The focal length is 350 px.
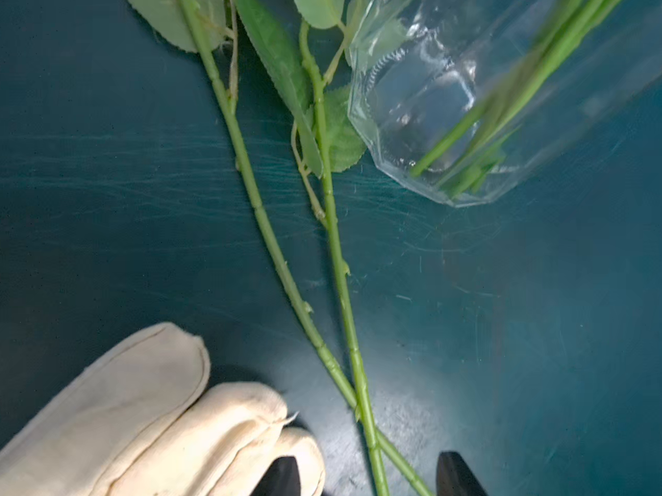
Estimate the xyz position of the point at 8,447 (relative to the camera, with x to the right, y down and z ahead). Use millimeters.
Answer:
(-114, 67, 138)

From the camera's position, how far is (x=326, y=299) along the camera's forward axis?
0.576ft

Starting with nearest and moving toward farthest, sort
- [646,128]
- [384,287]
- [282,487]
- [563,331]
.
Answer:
[282,487] → [384,287] → [563,331] → [646,128]

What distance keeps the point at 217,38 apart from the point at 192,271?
3.88 inches

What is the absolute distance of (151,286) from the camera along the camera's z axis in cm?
15.5

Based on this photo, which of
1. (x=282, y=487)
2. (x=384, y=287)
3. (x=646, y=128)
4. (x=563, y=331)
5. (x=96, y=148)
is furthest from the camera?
(x=646, y=128)

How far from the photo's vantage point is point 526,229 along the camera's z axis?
0.713ft

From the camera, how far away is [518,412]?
20.4cm

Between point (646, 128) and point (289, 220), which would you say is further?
point (646, 128)

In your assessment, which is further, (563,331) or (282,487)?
(563,331)

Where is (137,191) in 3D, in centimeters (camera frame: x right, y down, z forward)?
(-7.9, -2.2, 15.7)

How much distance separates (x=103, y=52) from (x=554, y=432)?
30.9cm

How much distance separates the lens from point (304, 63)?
175 millimetres

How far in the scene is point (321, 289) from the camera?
175mm

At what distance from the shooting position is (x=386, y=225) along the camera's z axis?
18.8 cm

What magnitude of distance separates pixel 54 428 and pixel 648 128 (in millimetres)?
414

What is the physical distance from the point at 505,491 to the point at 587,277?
145 millimetres

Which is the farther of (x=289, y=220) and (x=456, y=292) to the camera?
(x=456, y=292)

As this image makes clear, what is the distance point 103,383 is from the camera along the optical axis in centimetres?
14.3

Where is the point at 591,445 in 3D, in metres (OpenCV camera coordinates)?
(0.181, 0.128, 0.220)

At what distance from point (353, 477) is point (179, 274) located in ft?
0.40

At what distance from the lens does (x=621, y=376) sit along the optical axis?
0.765ft

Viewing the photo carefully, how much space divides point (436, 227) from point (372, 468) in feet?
0.41
